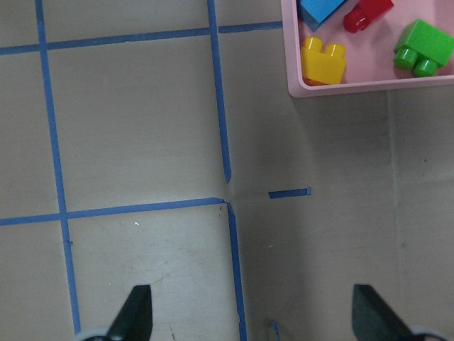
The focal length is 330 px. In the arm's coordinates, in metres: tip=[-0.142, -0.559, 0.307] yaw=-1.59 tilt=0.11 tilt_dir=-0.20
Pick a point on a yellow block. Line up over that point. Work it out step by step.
Yellow block: pixel (323, 67)
Spot straight below the gripper: (235, 211)
Offset right in the picture ≈ 0.117 m
Offset up in the picture ≈ 0.190 m
Picture right, in the arm's axes = (cos(yaw), sin(yaw)) = (cos(-1.59), sin(-1.59)) = (-0.019, -1.000)
Picture up, in the arm's axes = (-sin(yaw), cos(yaw)) = (1.000, -0.019)
Move = offset right * picture right + offset up * picture up = 0.117 * (-0.019, -1.000) + 0.190 * (1.000, -0.019) = (0.188, -0.121) m
New position = tip + move = (-0.142, -0.559) + (0.188, -0.121) = (0.046, -0.680) m
Distance to move = sqrt(0.188^2 + (-0.121)^2) = 0.224 m
Lined up to begin with (within 0.02 m)? 0.224 >= 0.02, so no
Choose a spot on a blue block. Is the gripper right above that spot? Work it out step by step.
Blue block: pixel (314, 12)
Spot straight below the gripper: (235, 211)
Offset right in the picture ≈ 0.106 m
Offset up in the picture ≈ 0.261 m
Picture right, in the arm's axes = (cos(yaw), sin(yaw)) = (cos(-1.59), sin(-1.59)) = (-0.019, -1.000)
Picture up, in the arm's axes = (-sin(yaw), cos(yaw)) = (1.000, -0.019)
Move = offset right * picture right + offset up * picture up = 0.106 * (-0.019, -1.000) + 0.261 * (1.000, -0.019) = (0.259, -0.111) m
New position = tip + move = (-0.142, -0.559) + (0.259, -0.111) = (0.117, -0.670) m
Distance to move = sqrt(0.259^2 + (-0.111)^2) = 0.282 m
Lined up (within 0.02 m)? 0.282 >= 0.02, so no
